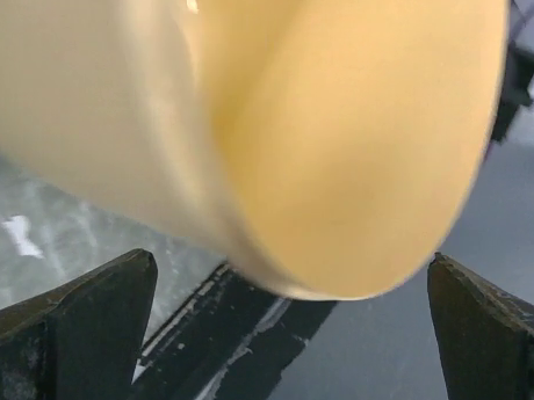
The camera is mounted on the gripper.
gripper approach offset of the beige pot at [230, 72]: 8.1 inches
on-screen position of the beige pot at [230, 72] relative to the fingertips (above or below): above
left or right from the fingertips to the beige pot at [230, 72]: left
